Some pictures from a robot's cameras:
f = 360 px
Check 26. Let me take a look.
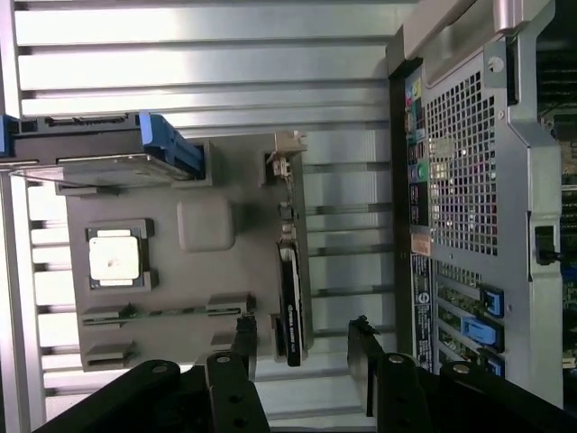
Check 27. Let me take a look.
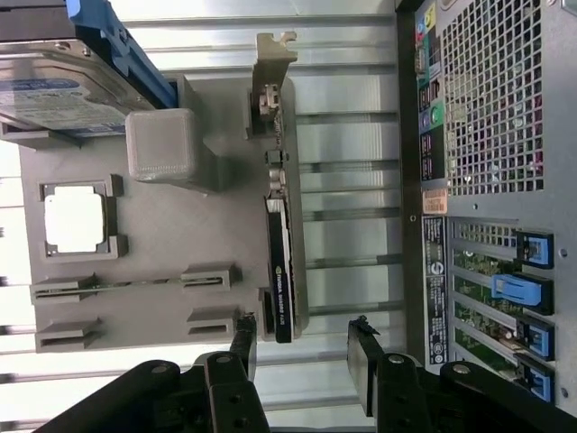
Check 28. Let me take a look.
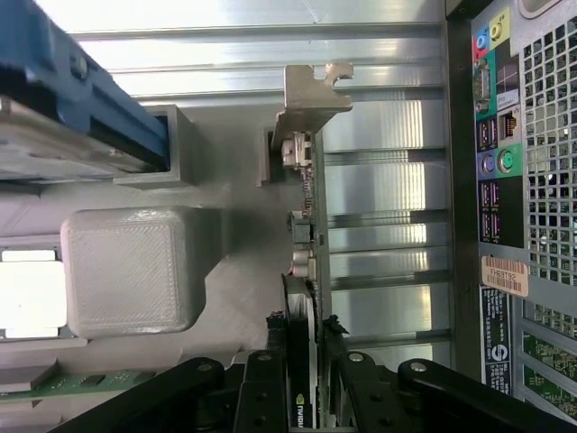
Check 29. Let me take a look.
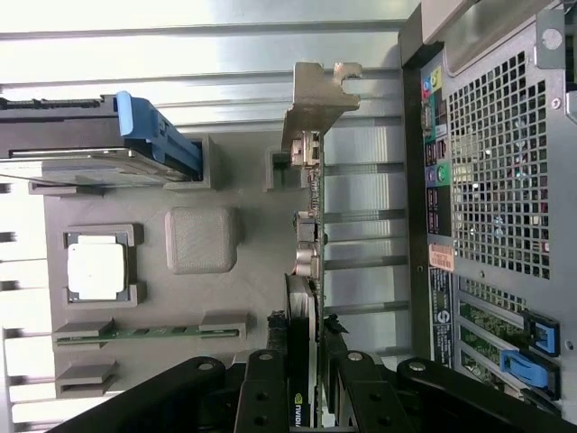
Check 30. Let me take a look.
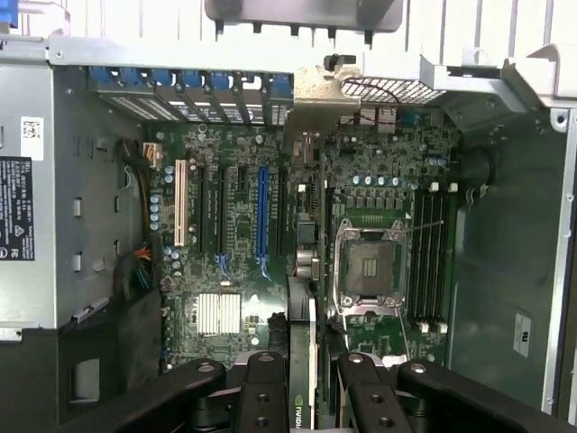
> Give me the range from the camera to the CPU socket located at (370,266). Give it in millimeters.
375 millimetres
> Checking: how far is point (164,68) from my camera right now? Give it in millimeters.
211 millimetres
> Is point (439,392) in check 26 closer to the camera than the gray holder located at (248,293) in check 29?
yes
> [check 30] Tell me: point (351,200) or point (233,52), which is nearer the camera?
point (233,52)
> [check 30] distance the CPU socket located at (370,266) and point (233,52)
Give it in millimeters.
252 millimetres
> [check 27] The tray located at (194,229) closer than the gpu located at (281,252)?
no
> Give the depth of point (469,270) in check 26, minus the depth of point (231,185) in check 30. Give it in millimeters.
-132 millimetres
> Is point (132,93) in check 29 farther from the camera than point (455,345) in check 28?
yes
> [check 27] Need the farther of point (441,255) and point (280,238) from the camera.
point (441,255)
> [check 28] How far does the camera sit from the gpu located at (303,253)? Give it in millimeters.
153 millimetres
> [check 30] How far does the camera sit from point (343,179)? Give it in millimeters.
368 millimetres
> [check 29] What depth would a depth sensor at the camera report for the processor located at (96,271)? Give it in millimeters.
272 millimetres
